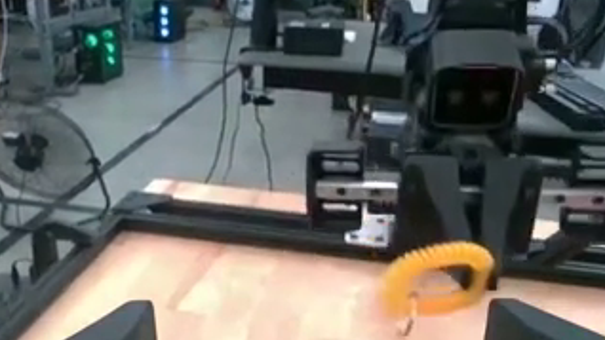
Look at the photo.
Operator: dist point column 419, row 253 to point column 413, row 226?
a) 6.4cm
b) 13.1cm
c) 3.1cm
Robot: a
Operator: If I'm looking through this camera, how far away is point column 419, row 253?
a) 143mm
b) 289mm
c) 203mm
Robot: b
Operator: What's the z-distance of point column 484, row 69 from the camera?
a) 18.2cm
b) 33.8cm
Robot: b
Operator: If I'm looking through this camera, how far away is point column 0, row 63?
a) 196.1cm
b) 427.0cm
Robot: b
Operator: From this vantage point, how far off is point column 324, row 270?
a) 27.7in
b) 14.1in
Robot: a
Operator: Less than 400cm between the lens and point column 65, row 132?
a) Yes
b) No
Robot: a
